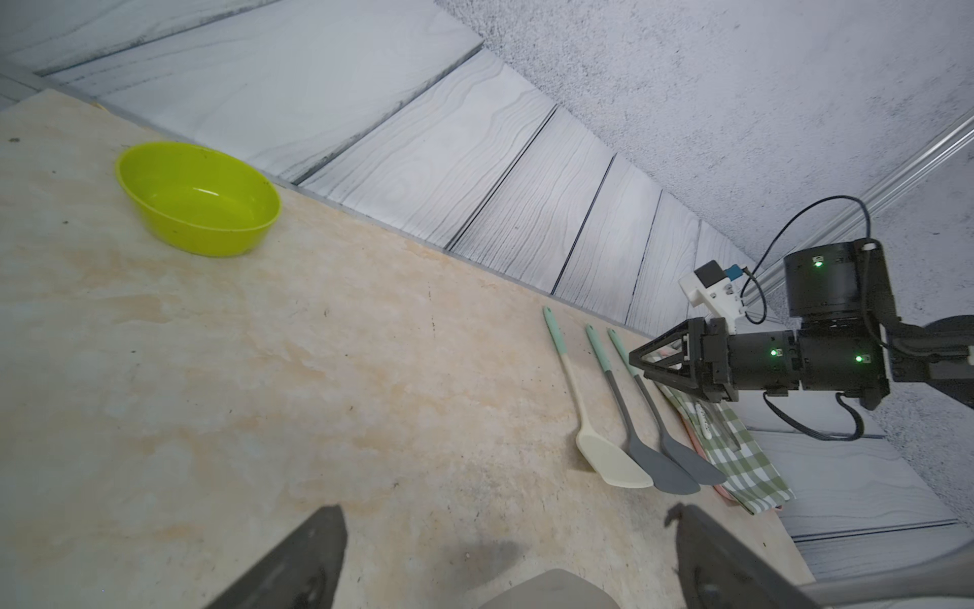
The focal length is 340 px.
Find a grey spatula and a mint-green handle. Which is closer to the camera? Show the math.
Grey spatula: pixel (671, 478), depth ≈ 46.1 cm
Mint-green handle: pixel (549, 315), depth ≈ 60.1 cm
Depths: 46.1 < 60.1
Closer to the camera: grey spatula
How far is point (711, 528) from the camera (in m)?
0.081
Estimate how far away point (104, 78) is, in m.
0.323
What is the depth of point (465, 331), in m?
0.457
